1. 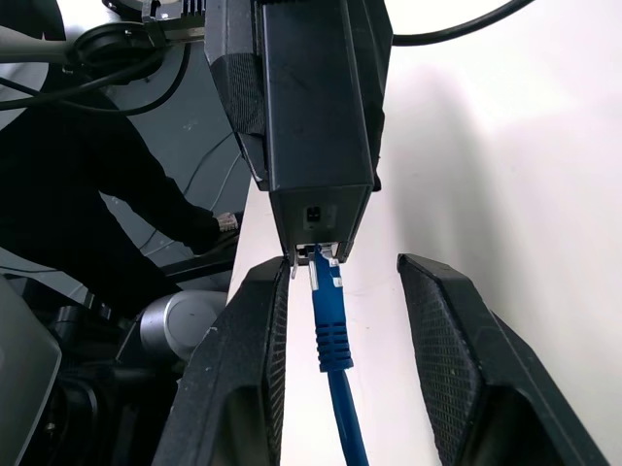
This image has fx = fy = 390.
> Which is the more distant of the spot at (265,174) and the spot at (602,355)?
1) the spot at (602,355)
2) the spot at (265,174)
1
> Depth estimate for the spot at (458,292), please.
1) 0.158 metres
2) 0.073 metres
2
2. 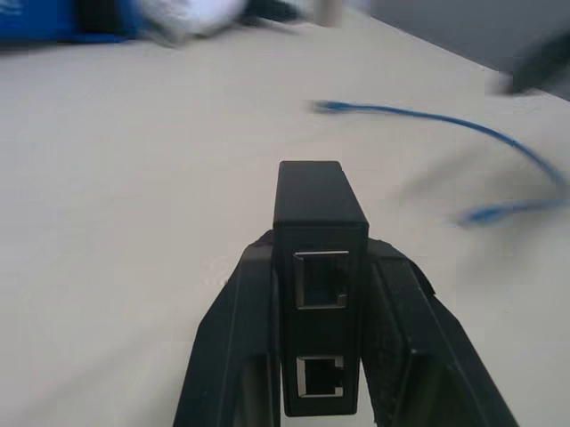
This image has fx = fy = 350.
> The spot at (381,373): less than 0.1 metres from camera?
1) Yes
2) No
1
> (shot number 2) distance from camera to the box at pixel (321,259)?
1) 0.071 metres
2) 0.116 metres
1
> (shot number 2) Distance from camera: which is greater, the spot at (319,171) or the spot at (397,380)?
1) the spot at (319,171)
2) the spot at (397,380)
1
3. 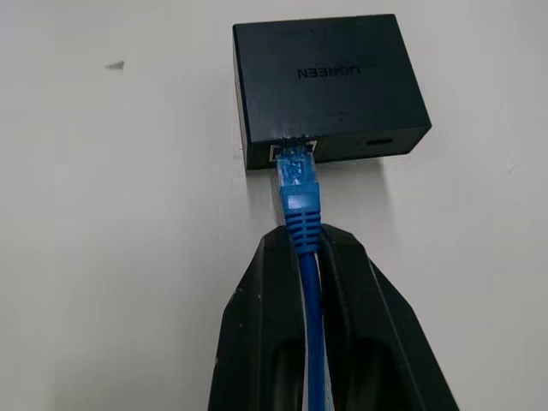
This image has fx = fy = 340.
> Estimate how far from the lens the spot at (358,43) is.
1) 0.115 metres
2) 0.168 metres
1
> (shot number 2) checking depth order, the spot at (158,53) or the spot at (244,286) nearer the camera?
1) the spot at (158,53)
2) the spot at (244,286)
2
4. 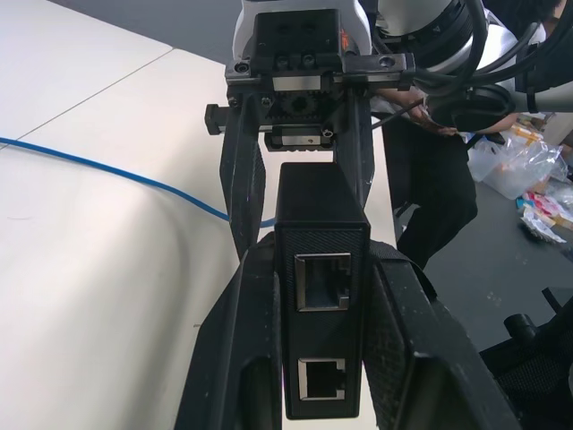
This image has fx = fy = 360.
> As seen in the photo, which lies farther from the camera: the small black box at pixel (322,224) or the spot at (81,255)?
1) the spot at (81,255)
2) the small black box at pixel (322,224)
1
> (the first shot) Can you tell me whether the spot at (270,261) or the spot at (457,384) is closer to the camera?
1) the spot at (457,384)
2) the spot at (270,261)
1
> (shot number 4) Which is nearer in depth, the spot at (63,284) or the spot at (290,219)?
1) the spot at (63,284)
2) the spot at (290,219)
2
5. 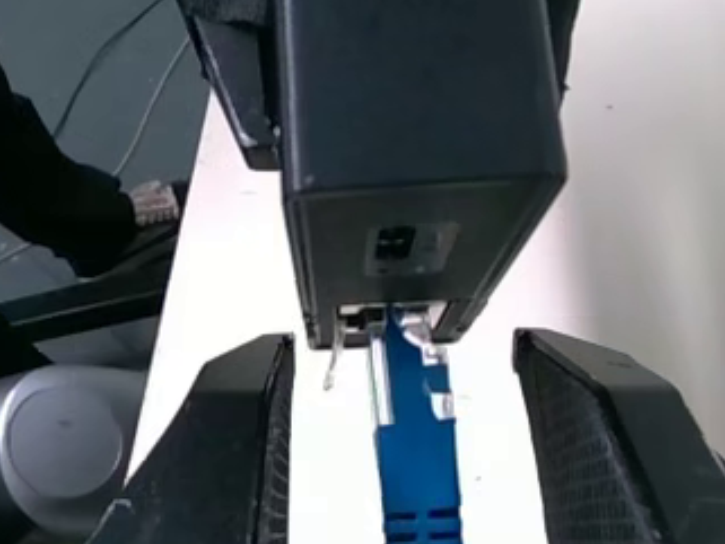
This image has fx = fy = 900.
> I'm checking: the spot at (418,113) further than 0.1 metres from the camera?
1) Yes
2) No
2
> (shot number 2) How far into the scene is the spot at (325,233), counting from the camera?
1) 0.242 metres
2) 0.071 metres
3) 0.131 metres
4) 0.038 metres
2
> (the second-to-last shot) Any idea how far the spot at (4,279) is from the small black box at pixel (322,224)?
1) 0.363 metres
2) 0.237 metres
2
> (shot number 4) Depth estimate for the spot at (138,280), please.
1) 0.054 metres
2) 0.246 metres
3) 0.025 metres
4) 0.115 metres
2
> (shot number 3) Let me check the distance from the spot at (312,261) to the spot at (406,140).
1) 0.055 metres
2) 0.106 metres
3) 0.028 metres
1
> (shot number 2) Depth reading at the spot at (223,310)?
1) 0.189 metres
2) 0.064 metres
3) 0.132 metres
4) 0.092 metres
2
